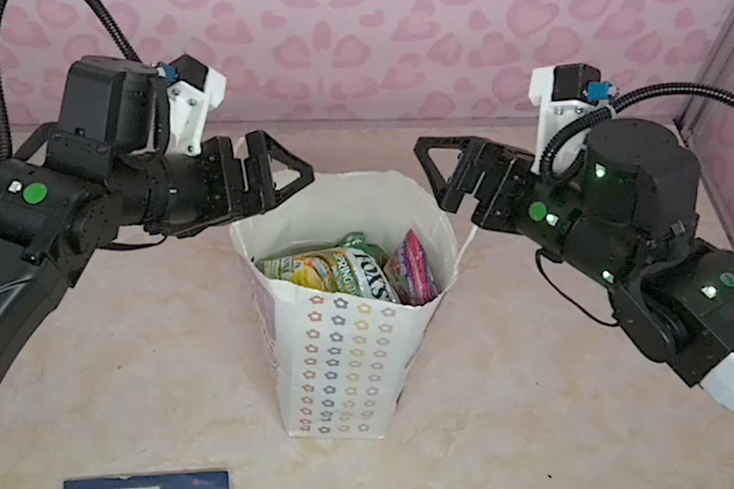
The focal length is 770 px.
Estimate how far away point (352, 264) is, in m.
0.845
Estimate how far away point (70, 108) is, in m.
0.536
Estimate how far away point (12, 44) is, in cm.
114.0
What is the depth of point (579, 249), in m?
0.572
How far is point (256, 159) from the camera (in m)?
0.606
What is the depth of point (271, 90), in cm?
122.1
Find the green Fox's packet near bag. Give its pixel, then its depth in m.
(339, 266), 0.843 m
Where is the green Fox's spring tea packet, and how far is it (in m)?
(360, 265), 0.842 m
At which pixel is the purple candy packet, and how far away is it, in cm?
(411, 278), 79.5 cm
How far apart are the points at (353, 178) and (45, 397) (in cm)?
47.0
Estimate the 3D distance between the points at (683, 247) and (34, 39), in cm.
91.6
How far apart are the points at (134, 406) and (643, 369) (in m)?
0.635
